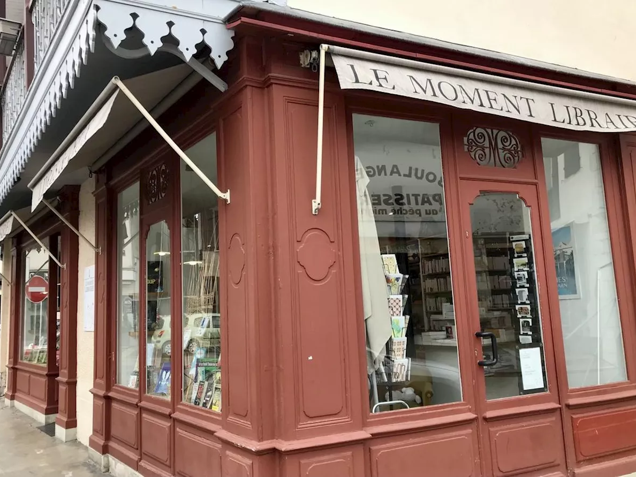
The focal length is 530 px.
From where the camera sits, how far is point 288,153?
12.1 ft

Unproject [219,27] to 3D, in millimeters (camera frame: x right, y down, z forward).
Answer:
(-661, -1423, 3542)

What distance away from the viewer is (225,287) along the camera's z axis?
4.02m

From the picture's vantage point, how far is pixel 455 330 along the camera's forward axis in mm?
4314

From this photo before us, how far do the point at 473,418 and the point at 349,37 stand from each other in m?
3.11

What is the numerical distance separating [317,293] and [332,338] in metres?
0.33

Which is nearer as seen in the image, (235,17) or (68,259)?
(235,17)

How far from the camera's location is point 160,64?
425 cm

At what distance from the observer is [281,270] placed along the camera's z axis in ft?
11.7

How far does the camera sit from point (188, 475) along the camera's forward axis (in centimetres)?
446

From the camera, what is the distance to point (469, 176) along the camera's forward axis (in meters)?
4.62

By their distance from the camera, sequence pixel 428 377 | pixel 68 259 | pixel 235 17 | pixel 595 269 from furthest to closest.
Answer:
pixel 68 259 → pixel 595 269 → pixel 428 377 → pixel 235 17

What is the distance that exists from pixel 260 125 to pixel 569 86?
3.03 meters

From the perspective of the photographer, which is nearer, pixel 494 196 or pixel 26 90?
pixel 494 196

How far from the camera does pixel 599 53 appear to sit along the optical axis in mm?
5603

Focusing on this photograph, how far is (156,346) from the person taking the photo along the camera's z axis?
5.56 metres

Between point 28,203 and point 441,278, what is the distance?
730cm

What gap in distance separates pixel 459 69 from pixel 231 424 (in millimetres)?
3192

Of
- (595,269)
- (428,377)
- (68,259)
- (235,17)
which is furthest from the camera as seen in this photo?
(68,259)

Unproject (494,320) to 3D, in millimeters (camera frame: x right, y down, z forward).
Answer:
(1542, 716, 4595)

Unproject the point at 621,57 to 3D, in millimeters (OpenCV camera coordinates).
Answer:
(3318, -1976, 5739)

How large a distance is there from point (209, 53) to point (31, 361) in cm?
901

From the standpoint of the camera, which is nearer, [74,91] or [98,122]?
[98,122]
